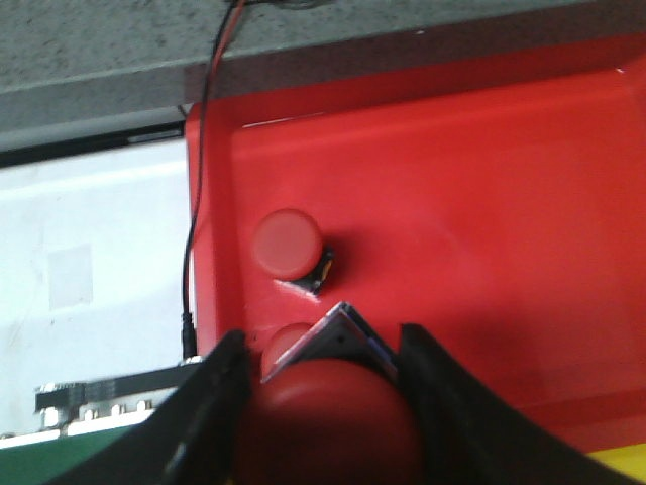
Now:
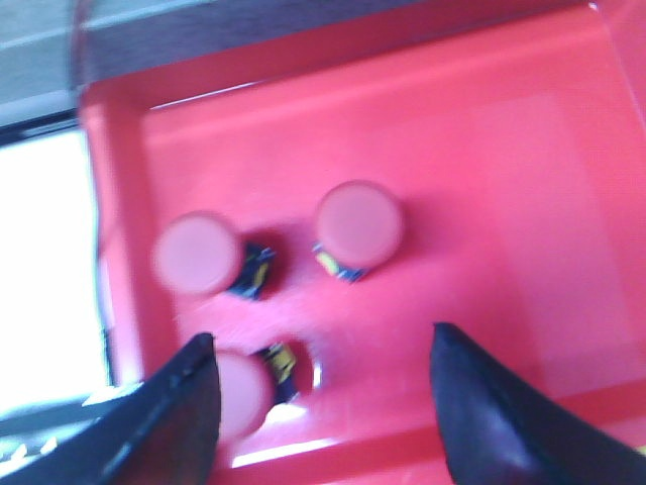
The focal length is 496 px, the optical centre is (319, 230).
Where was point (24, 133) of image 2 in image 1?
[131, 139]
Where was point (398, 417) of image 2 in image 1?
hidden
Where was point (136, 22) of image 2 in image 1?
[259, 57]
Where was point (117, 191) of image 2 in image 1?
[212, 190]
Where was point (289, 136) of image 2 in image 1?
[354, 159]
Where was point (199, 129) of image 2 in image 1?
[278, 147]
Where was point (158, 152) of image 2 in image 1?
[243, 163]
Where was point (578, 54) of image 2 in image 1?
[604, 112]
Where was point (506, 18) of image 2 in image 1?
[545, 78]
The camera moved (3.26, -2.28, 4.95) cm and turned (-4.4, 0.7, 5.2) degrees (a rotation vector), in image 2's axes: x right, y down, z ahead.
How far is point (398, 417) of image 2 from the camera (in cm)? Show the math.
Same point in image 1: hidden, so can't triangulate
Depth by eye ≈ 26.3 cm
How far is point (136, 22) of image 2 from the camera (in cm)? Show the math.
Same point in image 1: (259, 57)
Lens distortion: small
Corrected for the turn = (259, 57) rotated by (4.4, -0.7, -5.2) degrees = (233, 19)
Disparity in x = 233 - 136 = 97 px
Pixels from centre = 233 - 319 = -86 px
Depth = (focal length · move right - pixels from centre · move ahead) / disparity = (496 · 3.26 - (-86) · 4.95) / 97 = (1616.96 - (-425.7)) / 97 = 2042.66 / 97 = 21.1 cm
